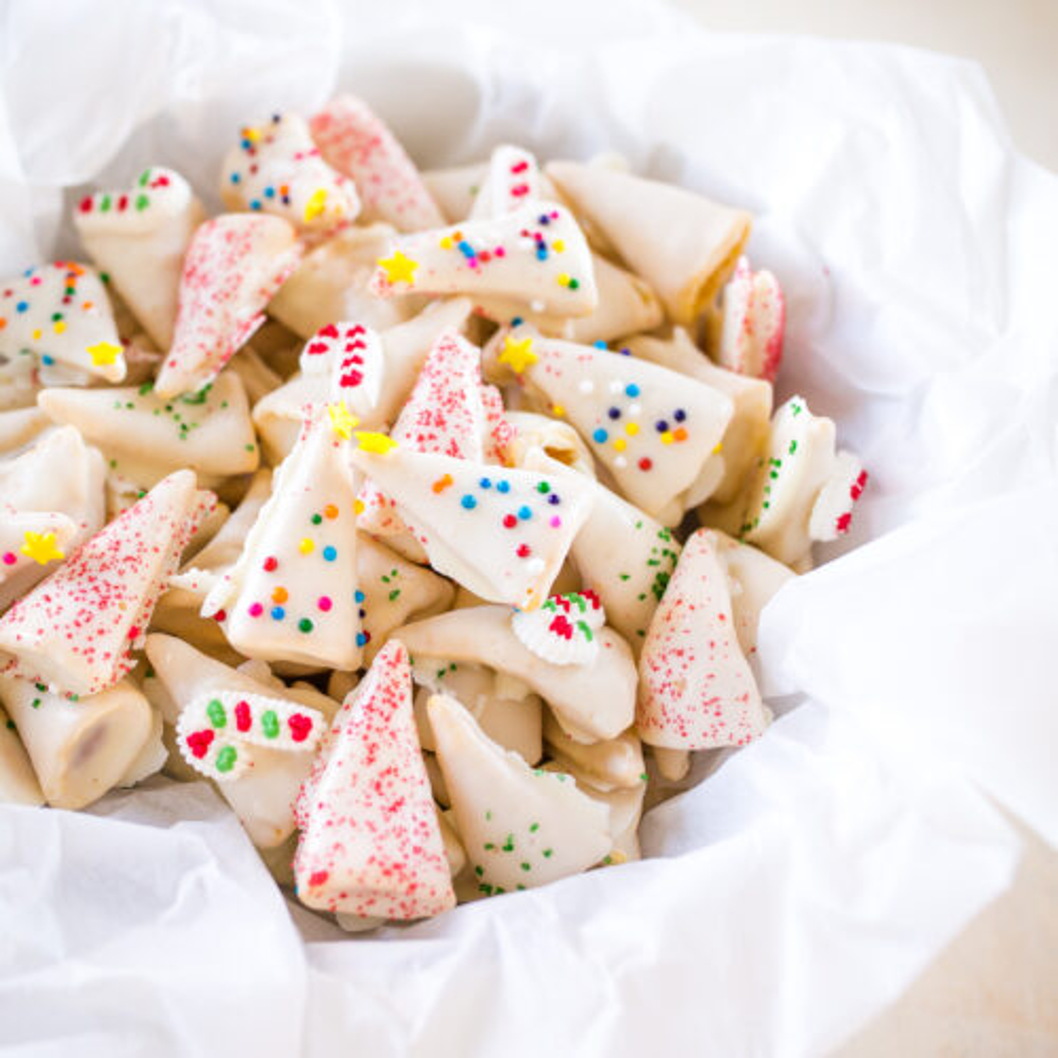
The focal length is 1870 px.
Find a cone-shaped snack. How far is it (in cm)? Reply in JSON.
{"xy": [373, 809], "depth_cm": 26.3}
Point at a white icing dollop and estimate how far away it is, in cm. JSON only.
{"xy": [561, 629], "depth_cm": 27.6}
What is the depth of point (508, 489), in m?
0.277
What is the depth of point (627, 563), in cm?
29.3
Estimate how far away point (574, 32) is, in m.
0.358
